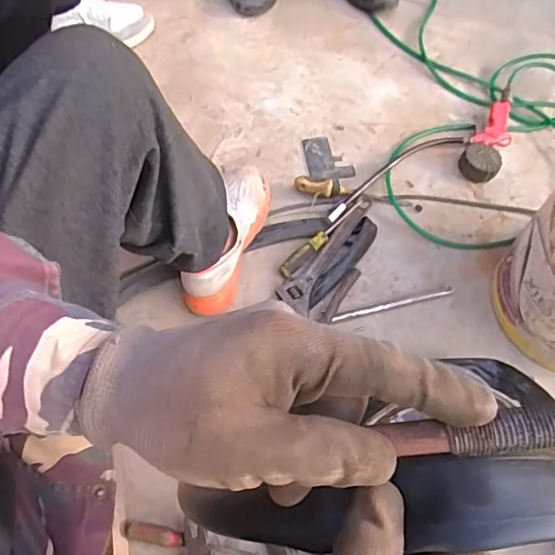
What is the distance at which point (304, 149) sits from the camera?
3.393 ft

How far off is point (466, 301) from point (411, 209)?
19.3 centimetres

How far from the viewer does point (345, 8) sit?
1.26 metres

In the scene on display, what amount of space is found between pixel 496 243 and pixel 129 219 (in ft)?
2.18

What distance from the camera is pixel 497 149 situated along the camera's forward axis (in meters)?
1.03

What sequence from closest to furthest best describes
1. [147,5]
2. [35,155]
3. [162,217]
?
[35,155] < [162,217] < [147,5]

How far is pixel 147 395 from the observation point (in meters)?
0.21

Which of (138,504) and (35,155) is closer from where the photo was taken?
(35,155)

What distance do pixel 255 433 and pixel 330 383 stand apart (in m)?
0.04

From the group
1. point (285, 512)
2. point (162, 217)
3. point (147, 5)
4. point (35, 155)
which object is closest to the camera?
point (285, 512)

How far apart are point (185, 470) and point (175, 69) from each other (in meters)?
1.04

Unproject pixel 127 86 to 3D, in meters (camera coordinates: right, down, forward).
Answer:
(-0.125, -0.154, 0.457)

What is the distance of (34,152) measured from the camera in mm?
413

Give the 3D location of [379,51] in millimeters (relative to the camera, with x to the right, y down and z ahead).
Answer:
(208, -456, 1177)

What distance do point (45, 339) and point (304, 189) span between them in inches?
30.51

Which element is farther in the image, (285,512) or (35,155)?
(35,155)

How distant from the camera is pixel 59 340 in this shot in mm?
234

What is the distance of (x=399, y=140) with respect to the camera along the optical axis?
1.05 meters

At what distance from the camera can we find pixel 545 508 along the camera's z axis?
0.705 ft

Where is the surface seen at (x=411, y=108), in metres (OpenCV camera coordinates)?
(0.256, -0.320, 1.093)

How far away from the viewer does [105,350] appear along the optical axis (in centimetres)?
22.6

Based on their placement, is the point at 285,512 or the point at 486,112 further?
the point at 486,112

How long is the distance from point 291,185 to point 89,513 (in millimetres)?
740
